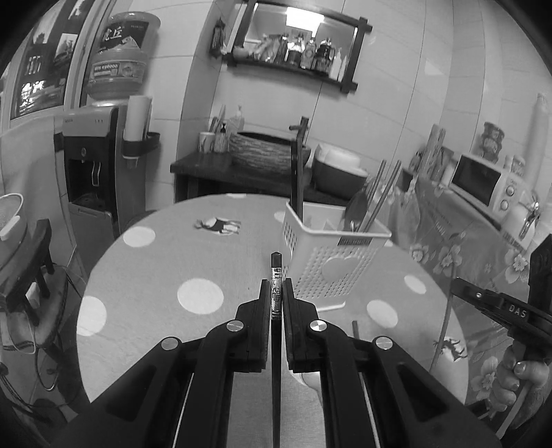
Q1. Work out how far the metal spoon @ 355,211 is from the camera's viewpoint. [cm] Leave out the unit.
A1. 29.2

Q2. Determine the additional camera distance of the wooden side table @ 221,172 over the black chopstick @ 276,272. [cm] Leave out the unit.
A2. 67.6

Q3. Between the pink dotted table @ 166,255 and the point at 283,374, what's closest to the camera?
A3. point at 283,374

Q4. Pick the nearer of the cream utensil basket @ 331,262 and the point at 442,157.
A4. cream utensil basket @ 331,262

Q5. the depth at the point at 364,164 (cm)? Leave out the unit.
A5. 123.1

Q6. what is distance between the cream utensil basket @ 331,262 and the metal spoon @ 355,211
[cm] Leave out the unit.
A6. 9.0

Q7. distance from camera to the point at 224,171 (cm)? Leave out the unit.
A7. 81.1

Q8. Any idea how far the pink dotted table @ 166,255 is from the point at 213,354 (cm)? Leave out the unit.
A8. 33.4

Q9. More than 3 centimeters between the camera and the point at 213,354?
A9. Yes

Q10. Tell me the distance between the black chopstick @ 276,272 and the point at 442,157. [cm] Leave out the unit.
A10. 139.4

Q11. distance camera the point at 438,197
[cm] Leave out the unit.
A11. 86.5

